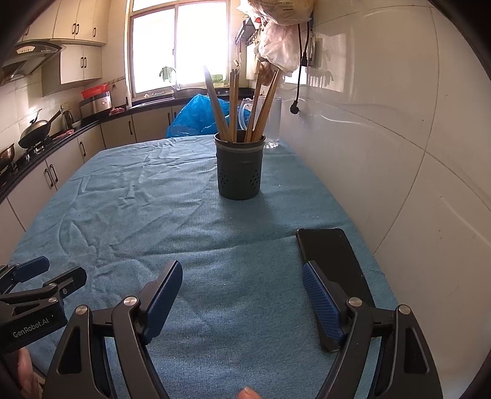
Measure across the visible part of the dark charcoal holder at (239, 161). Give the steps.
True size: about 7.0 cm
Opposite edges: (217, 162), (261, 167)
Size in pixels = sqrt((261 - 217)^2 + (167 - 162)^2) = 44 px
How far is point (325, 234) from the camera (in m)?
0.238
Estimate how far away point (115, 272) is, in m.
0.191
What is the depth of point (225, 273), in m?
0.202
